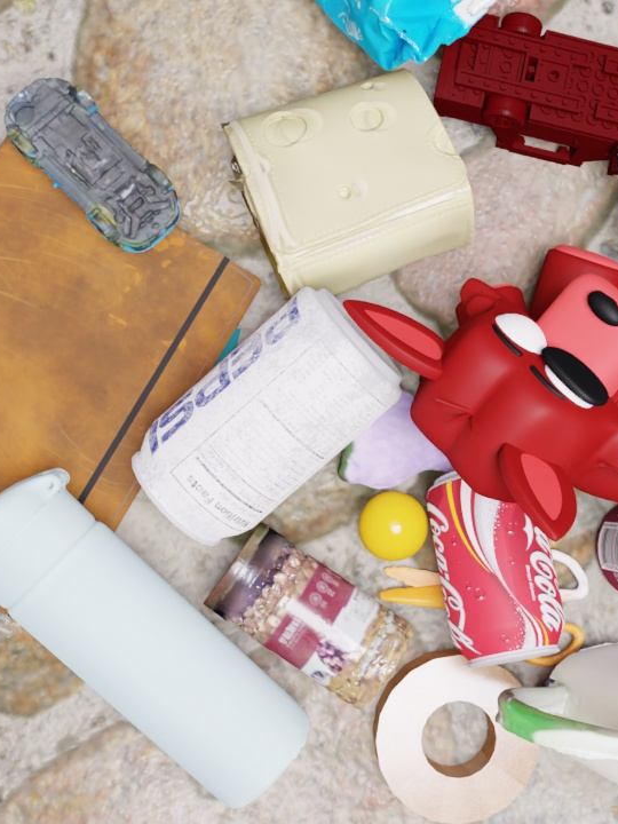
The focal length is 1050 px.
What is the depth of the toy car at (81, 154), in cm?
57.3
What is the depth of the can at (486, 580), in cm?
58.6
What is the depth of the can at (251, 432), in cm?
56.3
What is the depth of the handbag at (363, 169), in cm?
59.5
